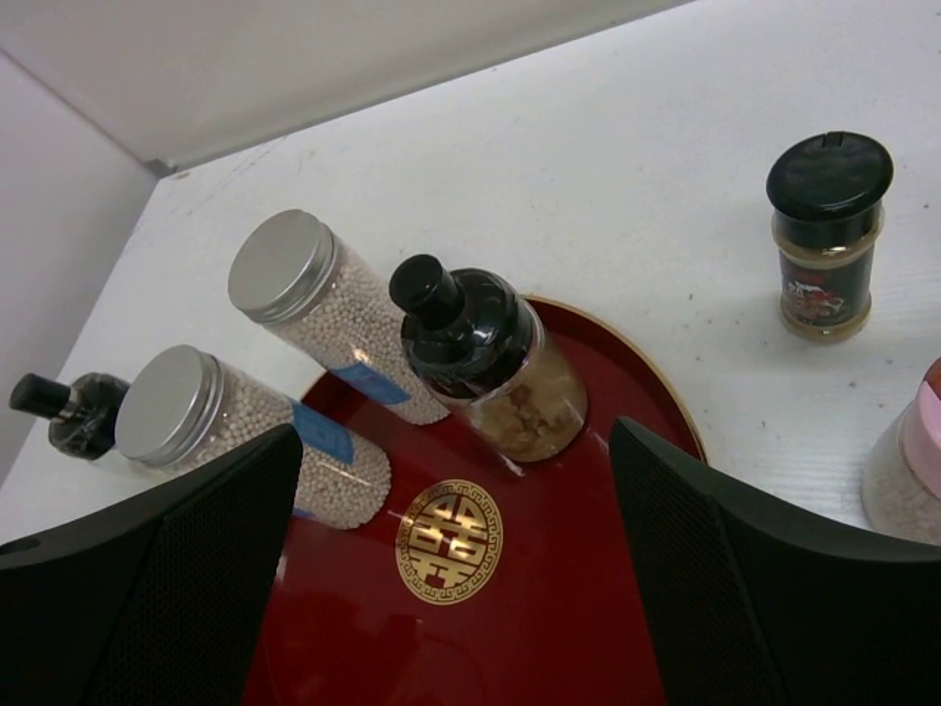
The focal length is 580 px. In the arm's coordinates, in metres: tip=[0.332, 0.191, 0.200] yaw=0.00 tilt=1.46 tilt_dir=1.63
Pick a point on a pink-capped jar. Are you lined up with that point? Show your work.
Pink-capped jar: at (903, 471)
Spot straight below the gripper: (636, 571)
Gap right in the image ≈ 0.110 m
Gap up in the image ≈ 0.007 m
Image right, in the arm's axes = (cos(yaw), sin(yaw)) = (cos(0.00), sin(0.00)) = (1.000, 0.000)
Image up, in the arm's axes = (-sin(yaw), cos(yaw)) = (0.000, 1.000)
Move = gap right × image right + gap up × image up = 0.110 × (1.000, 0.000) + 0.007 × (0.000, 1.000) = (0.110, 0.007) m
Target = tip + move = (0.332, 0.191) + (0.110, 0.007) = (0.442, 0.198) m
Distance to move = √(0.110² + 0.007²) = 0.110 m
Lined up (within 0.02 m)? 0.110 ≥ 0.02, so no
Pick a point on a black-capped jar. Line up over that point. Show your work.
Black-capped jar: at (828, 184)
Spot straight below the gripper: (636, 571)
Gap right in the image ≈ 0.118 m
Gap up in the image ≈ 0.104 m
Image right, in the arm's axes = (cos(yaw), sin(yaw)) = (cos(0.00), sin(0.00)) = (1.000, 0.000)
Image up, in the arm's axes = (-sin(yaw), cos(yaw)) = (0.000, 1.000)
Move = gap right × image right + gap up × image up = 0.118 × (1.000, 0.000) + 0.104 × (0.000, 1.000) = (0.118, 0.104) m
Target = tip + move = (0.332, 0.191) + (0.118, 0.104) = (0.450, 0.295) m
Distance to move = √(0.118² + 0.104²) = 0.157 m
Already lined up (within 0.02 m)? 0.157 ≥ 0.02, so no
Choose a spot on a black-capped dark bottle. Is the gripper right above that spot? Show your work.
Black-capped dark bottle: at (475, 341)
Spot straight below the gripper: (636, 571)
Gap right in the image ≈ -0.026 m
Gap up in the image ≈ 0.075 m
Image right, in the arm's axes = (cos(yaw), sin(yaw)) = (cos(0.00), sin(0.00)) = (1.000, 0.000)
Image up, in the arm's axes = (-sin(yaw), cos(yaw)) = (0.000, 1.000)
Move = gap right × image right + gap up × image up = -0.026 × (1.000, 0.000) + 0.075 × (0.000, 1.000) = (-0.026, 0.075) m
Target = tip + move = (0.332, 0.191) + (-0.026, 0.075) = (0.306, 0.266) m
Distance to move = √((-0.026)² + 0.075²) = 0.079 m
Lined up (within 0.02 m)? 0.079 ≥ 0.02, so no
